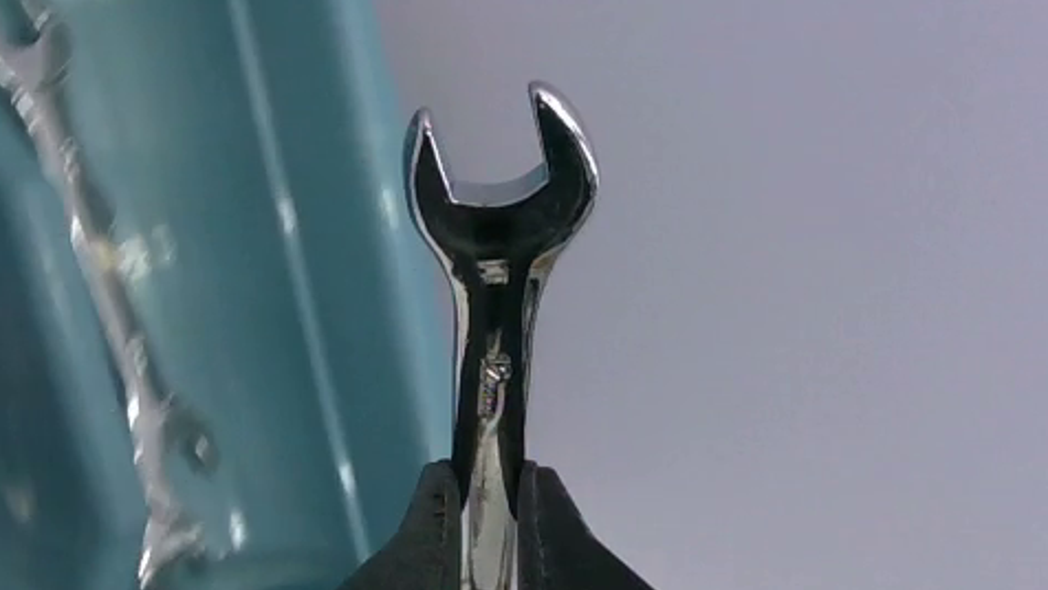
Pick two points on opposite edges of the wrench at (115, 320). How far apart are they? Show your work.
Physical size ≈ 18.4 cm
Endpoints: (28, 43), (190, 557)
Apparent size = √((190 - 28)² + (557 - 43)²) = 539 px
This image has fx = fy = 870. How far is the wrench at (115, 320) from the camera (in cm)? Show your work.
Distance from the camera = focal length · physical size / apparent size = 870 · 18.4 / 539 = 29.7 cm
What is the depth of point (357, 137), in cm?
31.0
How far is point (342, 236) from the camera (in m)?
0.322
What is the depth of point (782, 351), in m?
0.339
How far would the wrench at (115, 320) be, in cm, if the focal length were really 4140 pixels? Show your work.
Distance from the camera = focal length · physical size / apparent size = 4140 · 18.4 / 539 = 141.3 cm
